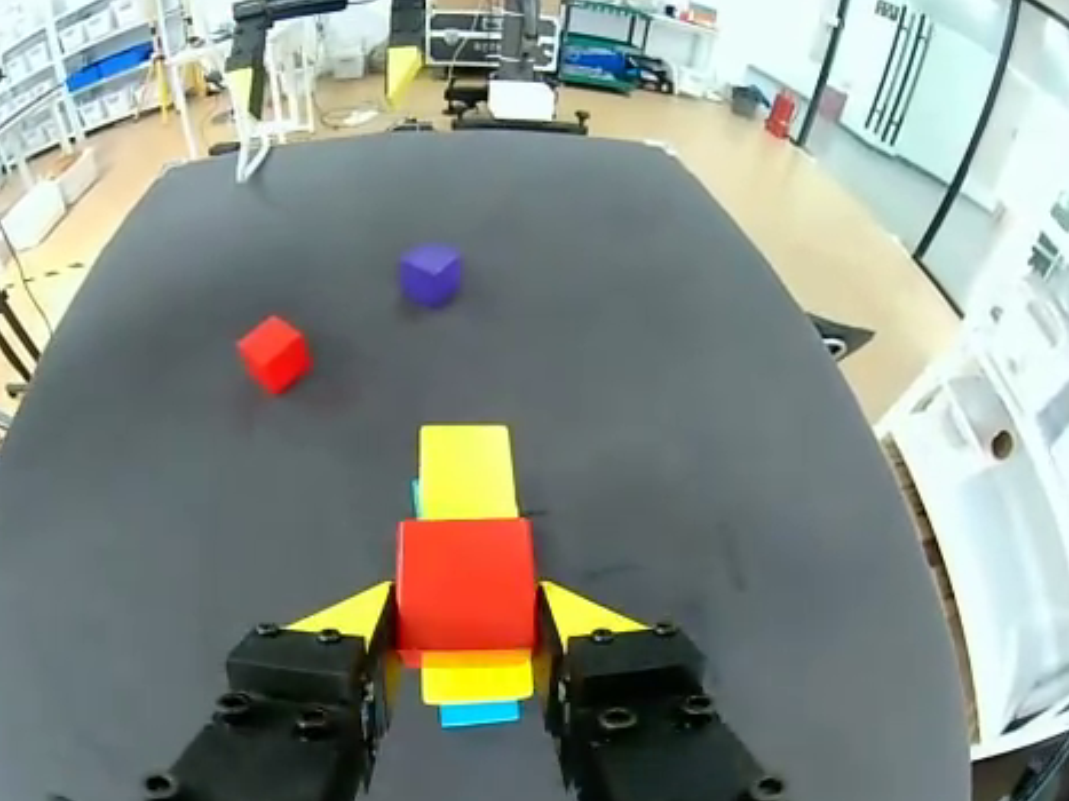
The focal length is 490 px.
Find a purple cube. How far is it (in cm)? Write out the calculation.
Location: (431, 271)
Edge pixels: (401, 276), (461, 276)
Size in pixels = 461 - 401 = 60 px
Real size ≈ 4.1 cm
Depth = focal length * real size / size in pixels = 490 * 4.1 / 60 = 33.5 cm
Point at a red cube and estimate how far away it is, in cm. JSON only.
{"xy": [278, 355], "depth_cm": 26.1}
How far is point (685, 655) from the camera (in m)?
0.071
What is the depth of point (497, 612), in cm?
9.8
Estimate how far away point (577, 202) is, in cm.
42.8
